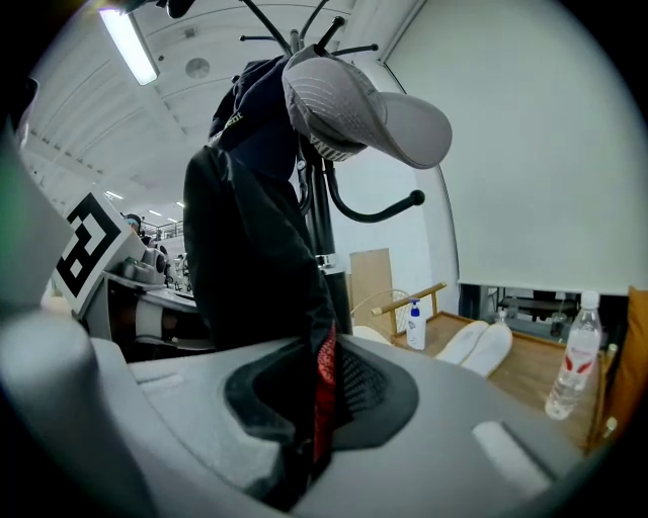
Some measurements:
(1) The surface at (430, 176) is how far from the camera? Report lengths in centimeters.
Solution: 67.1 centimeters
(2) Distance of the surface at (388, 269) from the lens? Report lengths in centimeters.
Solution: 101.7 centimeters
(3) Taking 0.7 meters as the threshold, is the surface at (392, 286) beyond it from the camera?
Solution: yes
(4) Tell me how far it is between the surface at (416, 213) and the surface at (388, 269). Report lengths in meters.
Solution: 0.441 meters
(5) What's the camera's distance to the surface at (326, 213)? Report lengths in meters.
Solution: 0.176 meters
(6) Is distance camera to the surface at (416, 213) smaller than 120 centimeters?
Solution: yes
